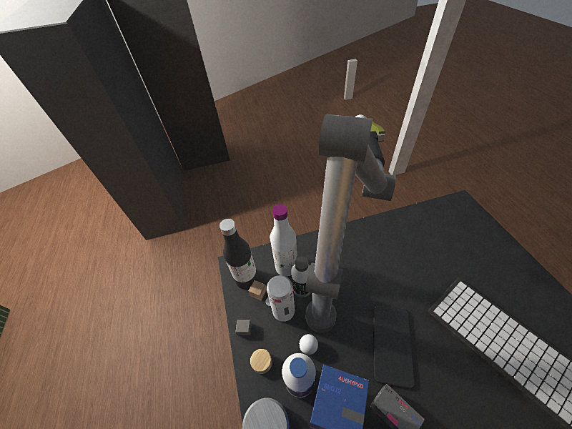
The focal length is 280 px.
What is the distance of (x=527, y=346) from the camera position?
56.8 centimetres

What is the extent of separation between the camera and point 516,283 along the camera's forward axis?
672 millimetres

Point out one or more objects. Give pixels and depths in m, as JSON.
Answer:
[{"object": "block", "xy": [257, 289], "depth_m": 0.668}, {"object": "box", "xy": [395, 410], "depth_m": 0.493}, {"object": "bottle", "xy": [238, 255], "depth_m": 0.592}]

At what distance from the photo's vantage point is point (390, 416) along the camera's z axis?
48.8 cm

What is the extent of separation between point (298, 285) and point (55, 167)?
101.81 inches

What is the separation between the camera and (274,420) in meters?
0.500

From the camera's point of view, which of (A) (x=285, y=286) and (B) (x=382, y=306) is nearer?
(A) (x=285, y=286)

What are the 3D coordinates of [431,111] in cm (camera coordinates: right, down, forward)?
(131.3, -93.2, 249.4)

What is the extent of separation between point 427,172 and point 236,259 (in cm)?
183.5

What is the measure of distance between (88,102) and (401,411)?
1.401 m

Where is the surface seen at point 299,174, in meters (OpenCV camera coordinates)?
(0.099, -0.301, 2.062)

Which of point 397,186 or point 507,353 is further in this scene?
point 397,186

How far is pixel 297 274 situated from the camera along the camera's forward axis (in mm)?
610

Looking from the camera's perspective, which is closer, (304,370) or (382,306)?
(304,370)

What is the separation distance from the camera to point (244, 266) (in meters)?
0.621

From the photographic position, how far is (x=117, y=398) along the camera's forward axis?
120.5cm

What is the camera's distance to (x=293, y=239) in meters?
0.620

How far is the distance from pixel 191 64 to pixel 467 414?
1909mm
